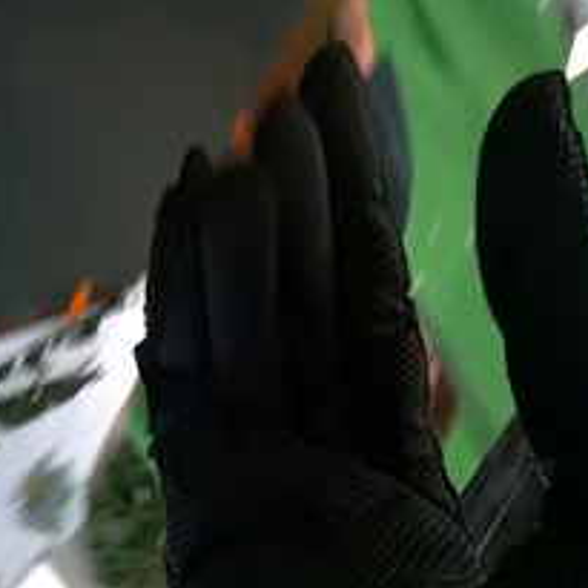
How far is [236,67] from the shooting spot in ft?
0.876

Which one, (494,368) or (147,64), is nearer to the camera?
(147,64)

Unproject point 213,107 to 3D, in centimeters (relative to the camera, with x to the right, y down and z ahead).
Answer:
(-6.6, -8.7, 26.9)

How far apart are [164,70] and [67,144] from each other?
2.31 inches

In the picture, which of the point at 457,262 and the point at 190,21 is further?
the point at 457,262

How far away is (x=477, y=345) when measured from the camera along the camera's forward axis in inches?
52.30

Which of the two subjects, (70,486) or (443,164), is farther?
(443,164)

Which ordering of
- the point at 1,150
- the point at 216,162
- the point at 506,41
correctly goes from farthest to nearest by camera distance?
the point at 506,41, the point at 216,162, the point at 1,150

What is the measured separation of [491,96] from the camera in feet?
3.911

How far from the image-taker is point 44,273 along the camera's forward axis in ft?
0.631

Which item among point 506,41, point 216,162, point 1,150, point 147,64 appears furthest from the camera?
point 506,41

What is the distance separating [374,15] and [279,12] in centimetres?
104.4

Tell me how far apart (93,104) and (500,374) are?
153.8 centimetres

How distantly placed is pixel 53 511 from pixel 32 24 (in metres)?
0.326

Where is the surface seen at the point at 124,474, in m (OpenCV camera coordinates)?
(-1.310, 0.788, 2.557)

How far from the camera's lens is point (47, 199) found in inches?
6.60

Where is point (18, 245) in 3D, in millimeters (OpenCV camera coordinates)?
(-137, -14, 166)

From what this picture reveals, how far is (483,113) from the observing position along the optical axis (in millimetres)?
1201

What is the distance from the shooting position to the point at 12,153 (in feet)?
0.463

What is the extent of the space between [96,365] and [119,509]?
262.6 centimetres

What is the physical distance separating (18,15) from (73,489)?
32.5cm

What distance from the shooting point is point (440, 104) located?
3.951 ft

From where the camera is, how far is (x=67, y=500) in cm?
35.1
